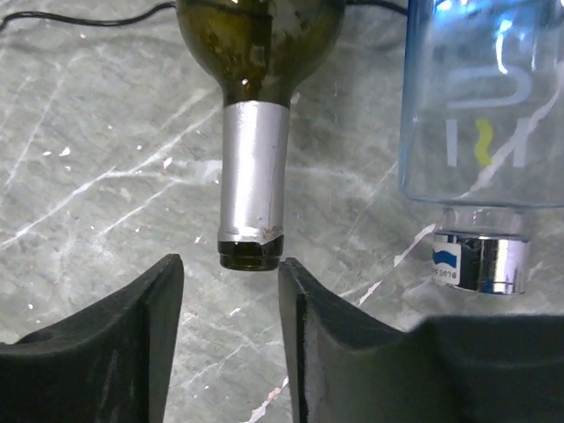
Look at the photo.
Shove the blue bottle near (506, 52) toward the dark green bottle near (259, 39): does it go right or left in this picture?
left
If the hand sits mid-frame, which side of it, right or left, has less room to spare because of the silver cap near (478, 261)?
right
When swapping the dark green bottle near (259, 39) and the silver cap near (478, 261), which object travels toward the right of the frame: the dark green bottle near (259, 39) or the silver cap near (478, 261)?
the dark green bottle
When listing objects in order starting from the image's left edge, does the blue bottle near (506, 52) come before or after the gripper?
after
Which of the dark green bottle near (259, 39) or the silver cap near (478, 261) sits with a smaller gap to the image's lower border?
the silver cap
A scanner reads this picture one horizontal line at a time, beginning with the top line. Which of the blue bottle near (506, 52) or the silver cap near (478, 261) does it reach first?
the blue bottle
